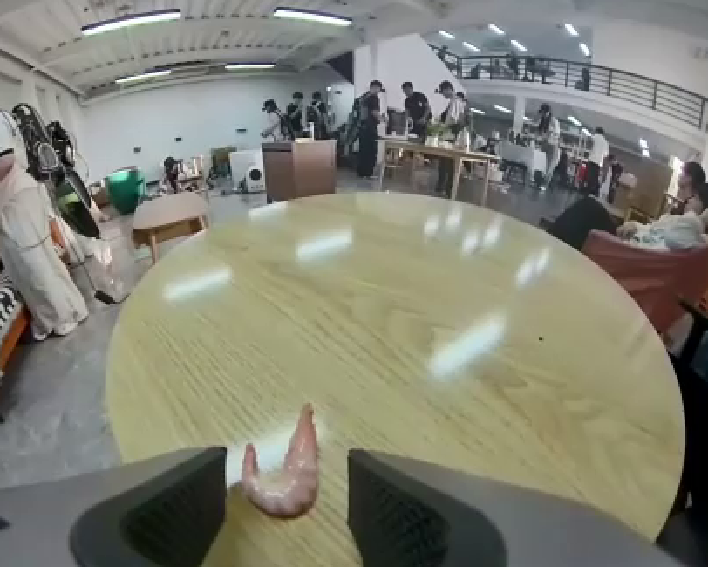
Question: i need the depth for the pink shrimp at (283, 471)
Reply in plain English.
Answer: 0.4 feet or so.

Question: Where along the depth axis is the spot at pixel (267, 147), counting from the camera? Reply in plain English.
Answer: Close to 8.5 feet.

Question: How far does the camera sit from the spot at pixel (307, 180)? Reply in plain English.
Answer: Roughly 8.0 feet.

